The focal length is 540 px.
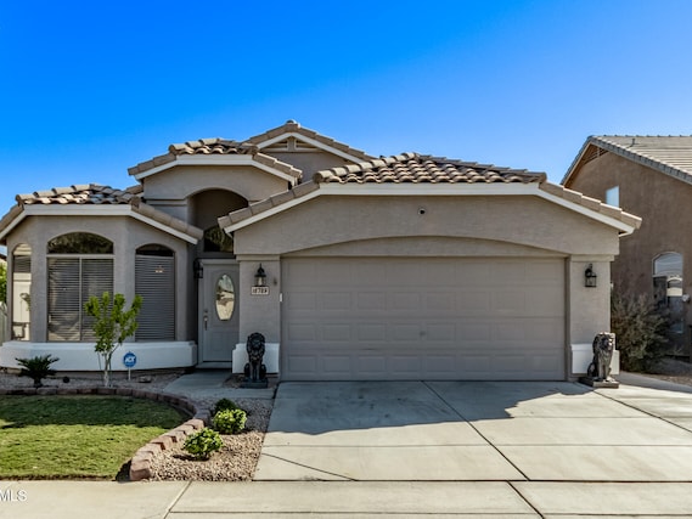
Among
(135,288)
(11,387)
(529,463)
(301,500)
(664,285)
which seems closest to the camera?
(301,500)

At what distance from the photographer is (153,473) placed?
17.4 feet

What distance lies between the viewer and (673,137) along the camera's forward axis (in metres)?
18.4

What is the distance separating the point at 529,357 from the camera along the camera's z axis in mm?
10511

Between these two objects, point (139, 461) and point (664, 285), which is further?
point (664, 285)

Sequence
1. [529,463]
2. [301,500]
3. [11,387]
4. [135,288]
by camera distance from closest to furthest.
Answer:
[301,500]
[529,463]
[11,387]
[135,288]

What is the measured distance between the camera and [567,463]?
590 centimetres

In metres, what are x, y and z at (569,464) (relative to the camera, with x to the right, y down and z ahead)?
(2.38, 2.19, 5.86)

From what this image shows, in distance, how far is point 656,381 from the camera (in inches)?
435

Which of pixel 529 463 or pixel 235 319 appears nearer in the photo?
pixel 529 463

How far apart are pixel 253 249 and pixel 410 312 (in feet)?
10.6

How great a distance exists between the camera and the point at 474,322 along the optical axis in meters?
10.5

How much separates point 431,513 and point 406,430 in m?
2.44

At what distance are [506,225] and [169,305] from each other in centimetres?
698

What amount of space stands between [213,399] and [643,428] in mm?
6178

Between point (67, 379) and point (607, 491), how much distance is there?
9055mm

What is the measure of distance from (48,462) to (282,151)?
1079cm

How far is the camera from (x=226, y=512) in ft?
15.0

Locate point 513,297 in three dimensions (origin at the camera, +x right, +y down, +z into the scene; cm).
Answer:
(321, 72, 1053)

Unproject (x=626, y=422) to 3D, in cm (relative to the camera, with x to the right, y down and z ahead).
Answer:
(387, 225, 762)

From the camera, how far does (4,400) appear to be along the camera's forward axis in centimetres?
845

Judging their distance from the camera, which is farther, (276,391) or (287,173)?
(287,173)

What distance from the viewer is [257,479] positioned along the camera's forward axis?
17.5 feet
